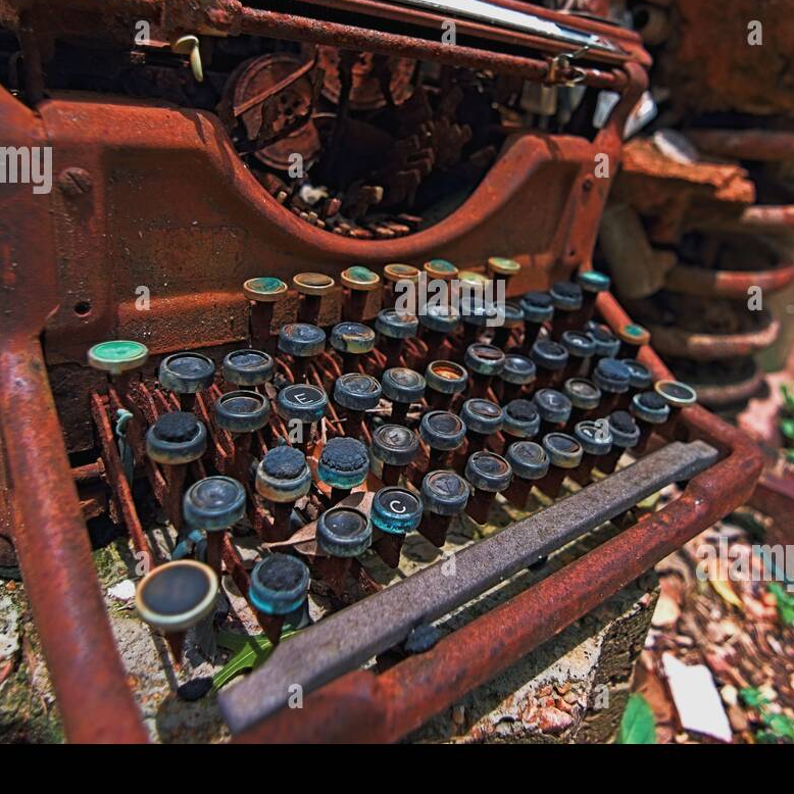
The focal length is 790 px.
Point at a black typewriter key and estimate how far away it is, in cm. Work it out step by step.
Position in the image: (282, 487)
Edges: (276, 539), (287, 446)
Apparent span = sqrt((287 - 276)^2 + (539 - 446)^2) = 94 px
Actual span: about 2.4 cm
Depth = focal length * actual span / apparent span = 790 * 2.4 / 94 = 20.2 cm
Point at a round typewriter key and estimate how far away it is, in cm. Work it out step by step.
Position in the image: (175, 456)
Edges: (175, 526), (179, 411)
Apparent span = sqrt((179 - 175)^2 + (526 - 411)^2) = 115 px
Actual span: about 2.9 cm
Depth = focal length * actual span / apparent span = 790 * 2.9 / 115 = 19.9 cm
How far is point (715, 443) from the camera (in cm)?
29.1
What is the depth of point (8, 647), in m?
0.213
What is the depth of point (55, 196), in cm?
19.6
